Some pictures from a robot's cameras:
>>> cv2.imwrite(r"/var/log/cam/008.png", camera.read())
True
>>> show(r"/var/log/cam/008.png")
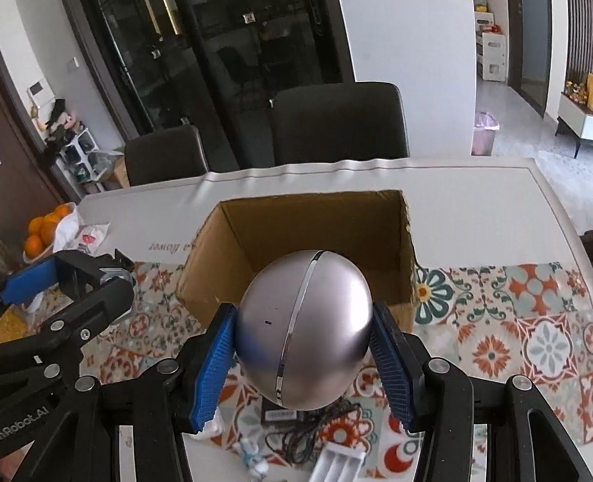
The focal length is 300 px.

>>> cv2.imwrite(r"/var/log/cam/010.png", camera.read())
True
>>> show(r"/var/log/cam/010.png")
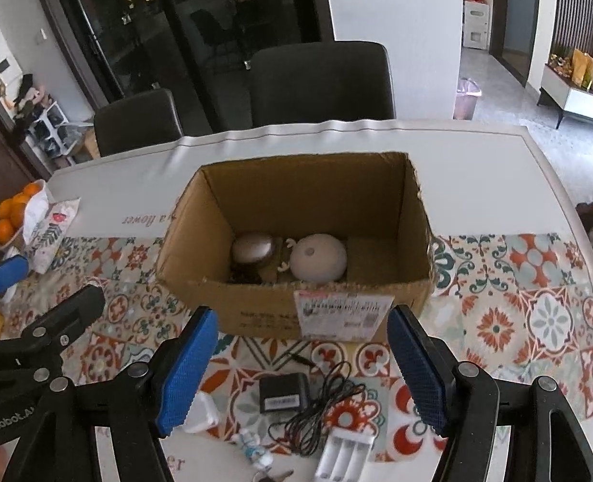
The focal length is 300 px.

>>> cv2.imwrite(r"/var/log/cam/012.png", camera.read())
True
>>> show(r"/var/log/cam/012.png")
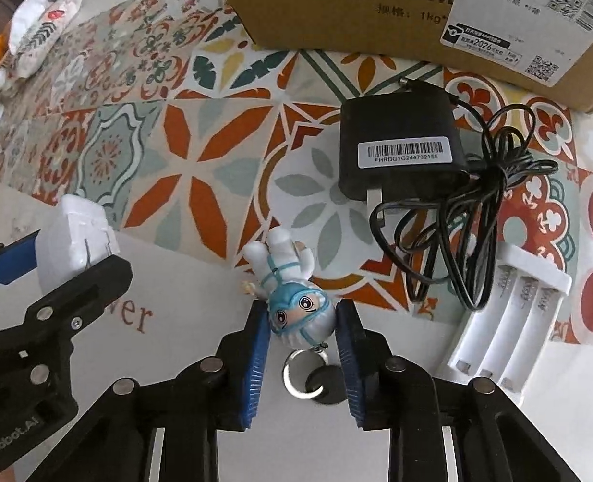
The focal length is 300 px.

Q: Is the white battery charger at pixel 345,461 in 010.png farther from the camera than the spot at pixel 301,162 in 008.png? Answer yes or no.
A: No.
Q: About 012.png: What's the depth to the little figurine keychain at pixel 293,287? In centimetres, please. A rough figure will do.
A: 11 cm.
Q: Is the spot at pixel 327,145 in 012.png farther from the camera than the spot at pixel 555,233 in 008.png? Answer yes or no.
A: No.
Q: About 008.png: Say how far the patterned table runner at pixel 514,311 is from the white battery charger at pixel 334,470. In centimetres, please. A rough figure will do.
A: 31 cm.
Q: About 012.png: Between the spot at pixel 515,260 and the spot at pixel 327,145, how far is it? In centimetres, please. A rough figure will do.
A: 11 cm.
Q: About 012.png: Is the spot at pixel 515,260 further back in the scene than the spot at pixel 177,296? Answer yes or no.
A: No.
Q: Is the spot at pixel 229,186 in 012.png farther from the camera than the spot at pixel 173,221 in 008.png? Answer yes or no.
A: No.
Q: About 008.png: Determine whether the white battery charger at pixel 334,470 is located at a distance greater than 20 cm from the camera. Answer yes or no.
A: Yes.
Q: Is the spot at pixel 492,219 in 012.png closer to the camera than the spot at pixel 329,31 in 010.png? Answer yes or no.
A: Yes.
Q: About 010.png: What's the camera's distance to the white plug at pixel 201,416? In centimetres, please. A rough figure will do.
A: 28 cm.
